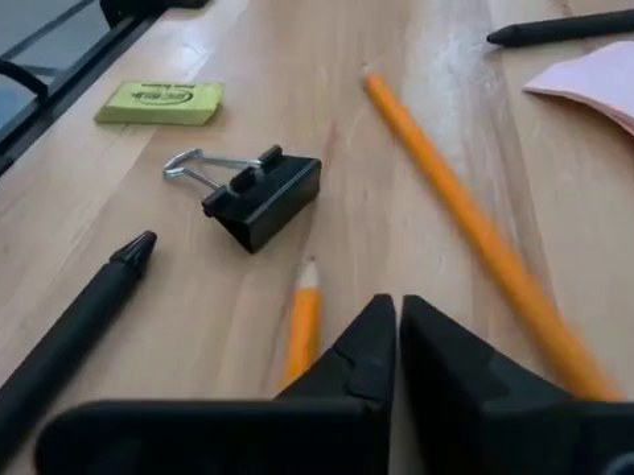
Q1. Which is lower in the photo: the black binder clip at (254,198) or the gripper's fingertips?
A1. the gripper's fingertips

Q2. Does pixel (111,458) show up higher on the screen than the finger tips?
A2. no

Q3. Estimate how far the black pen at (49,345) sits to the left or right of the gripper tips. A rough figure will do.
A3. left by 8 centimeters

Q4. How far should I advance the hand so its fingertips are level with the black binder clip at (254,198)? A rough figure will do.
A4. 3 centimeters

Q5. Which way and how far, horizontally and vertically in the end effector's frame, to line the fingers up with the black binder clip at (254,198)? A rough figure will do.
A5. left by 4 centimeters; up by 2 centimeters

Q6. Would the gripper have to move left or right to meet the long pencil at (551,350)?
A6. right

